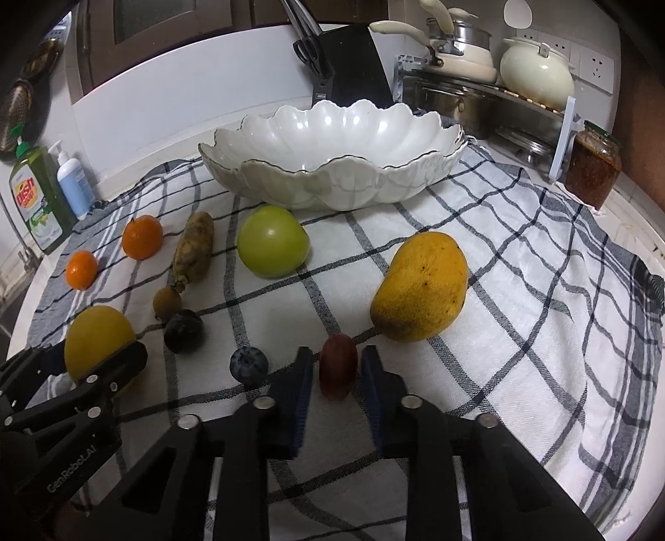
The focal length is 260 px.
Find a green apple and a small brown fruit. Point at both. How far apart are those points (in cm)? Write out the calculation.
Green apple: pixel (272, 241), depth ~ 15.1 cm
Small brown fruit: pixel (167, 303), depth ~ 14.8 cm
Difference in the image plane ~ 8.6 cm
Depth difference = 15.1 - 14.8 = 0.3 cm
Total distance = sqrt(difference in the image plane**2 + depth difference**2) = sqrt(8.6**2 + 0.3**2) = 8.6 cm
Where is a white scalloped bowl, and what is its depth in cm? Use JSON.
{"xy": [333, 175], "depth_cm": 15.5}
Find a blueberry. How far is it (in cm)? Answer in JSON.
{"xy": [248, 364], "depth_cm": 12.2}
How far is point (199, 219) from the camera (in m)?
0.198
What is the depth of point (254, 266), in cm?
16.0
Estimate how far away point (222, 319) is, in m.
0.156
